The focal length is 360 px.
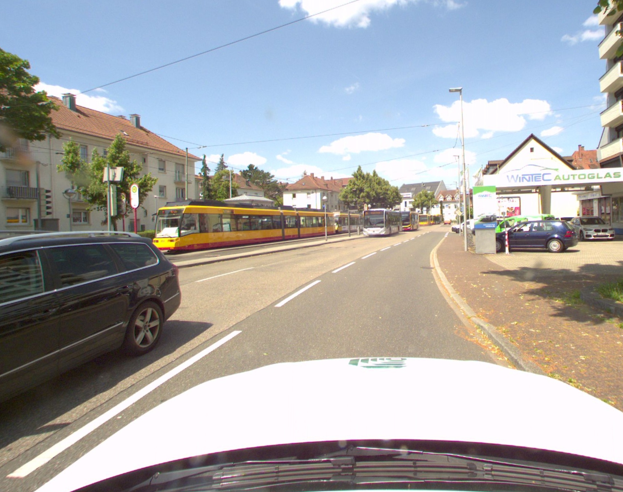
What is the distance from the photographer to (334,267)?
12532 millimetres

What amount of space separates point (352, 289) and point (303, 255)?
962 cm

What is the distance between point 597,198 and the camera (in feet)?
93.2

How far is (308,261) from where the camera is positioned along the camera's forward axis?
14930 millimetres

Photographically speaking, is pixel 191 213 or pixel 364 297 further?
pixel 191 213

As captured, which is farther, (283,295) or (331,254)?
(331,254)

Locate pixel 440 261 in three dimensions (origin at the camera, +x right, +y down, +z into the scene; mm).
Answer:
(5147, 645, 13514)

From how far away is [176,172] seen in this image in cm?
4646

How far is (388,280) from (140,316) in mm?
6220

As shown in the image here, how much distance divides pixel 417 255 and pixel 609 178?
13.0m

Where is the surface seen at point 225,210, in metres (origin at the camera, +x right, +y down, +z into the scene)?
(-5.87, -2.54, 26.77)

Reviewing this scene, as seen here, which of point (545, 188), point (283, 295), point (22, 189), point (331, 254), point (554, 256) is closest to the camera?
point (283, 295)

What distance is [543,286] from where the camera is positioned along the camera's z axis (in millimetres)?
7150

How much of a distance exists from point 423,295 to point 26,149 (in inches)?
1417

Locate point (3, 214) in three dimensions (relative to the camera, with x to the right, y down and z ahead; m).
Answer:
(-22.45, -2.49, 30.94)

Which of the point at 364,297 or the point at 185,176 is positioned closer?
the point at 364,297

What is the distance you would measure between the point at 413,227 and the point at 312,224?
23388 millimetres

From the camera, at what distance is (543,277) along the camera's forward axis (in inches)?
331

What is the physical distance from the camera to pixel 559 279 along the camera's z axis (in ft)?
26.2

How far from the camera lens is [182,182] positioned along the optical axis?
45.9 meters

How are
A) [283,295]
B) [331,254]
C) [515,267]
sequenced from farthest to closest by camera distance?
[331,254], [515,267], [283,295]

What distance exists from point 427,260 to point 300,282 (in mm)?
6824

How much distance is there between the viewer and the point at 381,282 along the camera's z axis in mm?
9146
